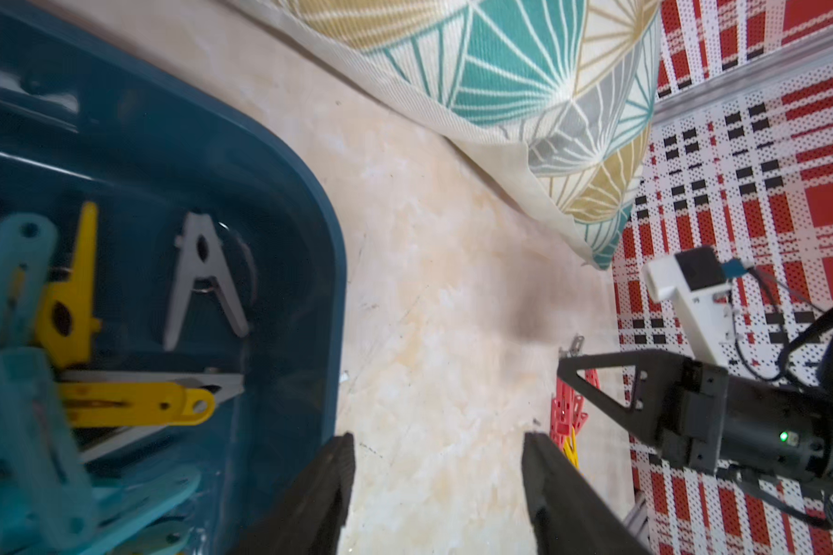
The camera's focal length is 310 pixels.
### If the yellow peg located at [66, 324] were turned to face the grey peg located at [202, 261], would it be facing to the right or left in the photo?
right

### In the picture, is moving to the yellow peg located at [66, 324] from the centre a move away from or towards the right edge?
away from

